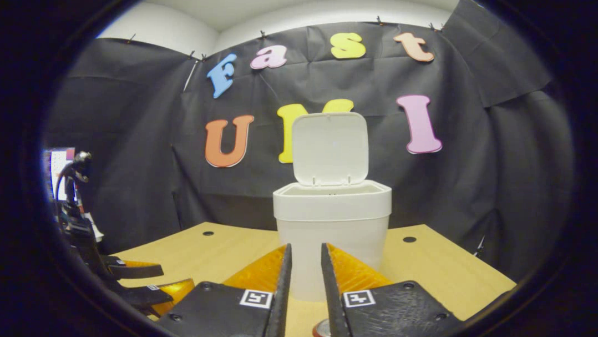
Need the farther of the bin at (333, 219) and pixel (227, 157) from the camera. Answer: Pixel (227, 157)
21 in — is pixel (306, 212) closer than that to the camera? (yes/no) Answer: Yes
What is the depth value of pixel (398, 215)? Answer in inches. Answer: 25.7 in
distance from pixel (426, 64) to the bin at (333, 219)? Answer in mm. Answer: 959 mm
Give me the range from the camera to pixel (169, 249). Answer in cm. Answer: 46.4 cm
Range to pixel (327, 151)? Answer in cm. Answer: 42.8 cm
